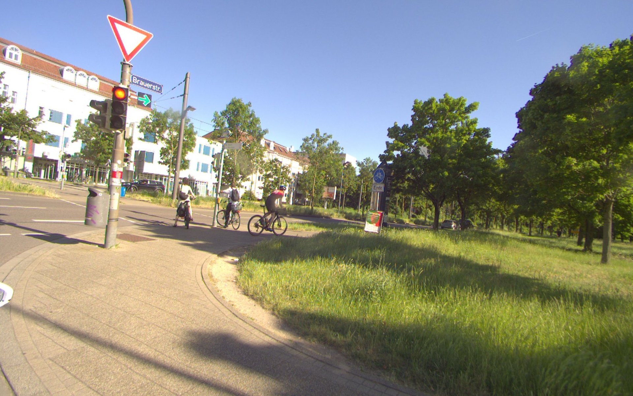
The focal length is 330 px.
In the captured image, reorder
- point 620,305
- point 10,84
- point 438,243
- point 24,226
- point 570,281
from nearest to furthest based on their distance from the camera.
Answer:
point 620,305, point 24,226, point 570,281, point 438,243, point 10,84

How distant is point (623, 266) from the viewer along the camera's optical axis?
1372 cm

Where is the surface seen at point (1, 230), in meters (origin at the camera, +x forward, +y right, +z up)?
(7.26, -7.07, -0.50)

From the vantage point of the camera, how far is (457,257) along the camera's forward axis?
10.3 metres

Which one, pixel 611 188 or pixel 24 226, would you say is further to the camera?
pixel 611 188

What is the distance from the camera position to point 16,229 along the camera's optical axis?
7.57 metres

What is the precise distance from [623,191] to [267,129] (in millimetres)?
22326

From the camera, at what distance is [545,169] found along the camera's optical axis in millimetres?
15687

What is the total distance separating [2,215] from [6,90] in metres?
47.4

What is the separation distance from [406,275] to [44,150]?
56946 millimetres

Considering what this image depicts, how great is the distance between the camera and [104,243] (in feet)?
23.6

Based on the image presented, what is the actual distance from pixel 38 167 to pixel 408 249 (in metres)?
58.6

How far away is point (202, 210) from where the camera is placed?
72.8 feet

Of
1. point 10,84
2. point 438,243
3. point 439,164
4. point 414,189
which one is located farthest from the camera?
point 10,84

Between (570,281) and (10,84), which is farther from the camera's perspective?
(10,84)

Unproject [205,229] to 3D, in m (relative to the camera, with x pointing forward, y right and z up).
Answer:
(12.21, -4.21, -0.80)

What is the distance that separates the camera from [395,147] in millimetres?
24606

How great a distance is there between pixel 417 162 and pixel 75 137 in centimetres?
4111

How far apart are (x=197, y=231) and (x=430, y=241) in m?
8.59

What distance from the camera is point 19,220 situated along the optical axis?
888 cm

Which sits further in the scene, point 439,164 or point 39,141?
point 39,141

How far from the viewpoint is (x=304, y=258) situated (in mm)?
7305

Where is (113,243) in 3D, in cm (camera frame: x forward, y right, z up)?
(669, -419, -71)
